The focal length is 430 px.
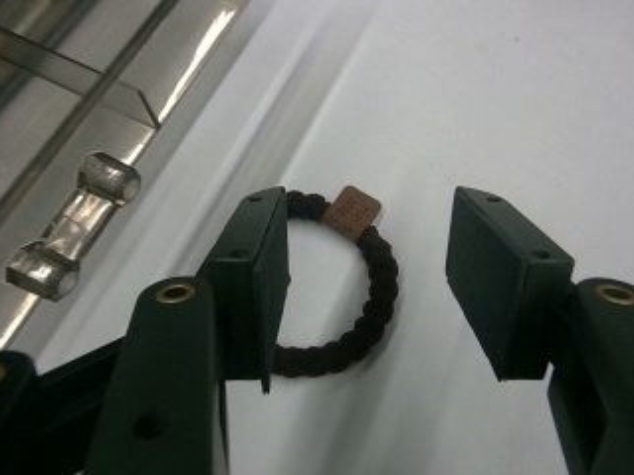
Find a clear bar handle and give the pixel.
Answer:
(72, 226)

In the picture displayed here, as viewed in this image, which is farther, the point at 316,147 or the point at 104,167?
the point at 316,147

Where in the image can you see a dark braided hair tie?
(355, 291)

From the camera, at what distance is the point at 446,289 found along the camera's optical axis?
0.134m

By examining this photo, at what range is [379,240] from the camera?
13.6 cm

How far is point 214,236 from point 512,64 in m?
0.131

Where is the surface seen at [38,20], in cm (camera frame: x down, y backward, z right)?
(-8.1, -16.5, -10.4)

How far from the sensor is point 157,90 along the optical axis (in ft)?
0.547

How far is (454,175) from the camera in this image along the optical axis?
0.148 m

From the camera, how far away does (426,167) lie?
15.0cm

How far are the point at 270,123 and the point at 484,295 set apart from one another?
0.342 feet

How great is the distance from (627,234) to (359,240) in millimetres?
90

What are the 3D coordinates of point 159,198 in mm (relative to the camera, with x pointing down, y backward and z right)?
(-13, -149, -53)

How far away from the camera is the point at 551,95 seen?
159 millimetres

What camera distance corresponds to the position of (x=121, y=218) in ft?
0.483

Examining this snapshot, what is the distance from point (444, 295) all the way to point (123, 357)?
9.8 cm

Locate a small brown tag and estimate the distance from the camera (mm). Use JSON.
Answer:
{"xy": [355, 210], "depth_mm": 140}

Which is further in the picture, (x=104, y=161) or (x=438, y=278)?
(x=438, y=278)

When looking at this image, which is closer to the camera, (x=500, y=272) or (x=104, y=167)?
(x=500, y=272)

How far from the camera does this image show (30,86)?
0.170 meters
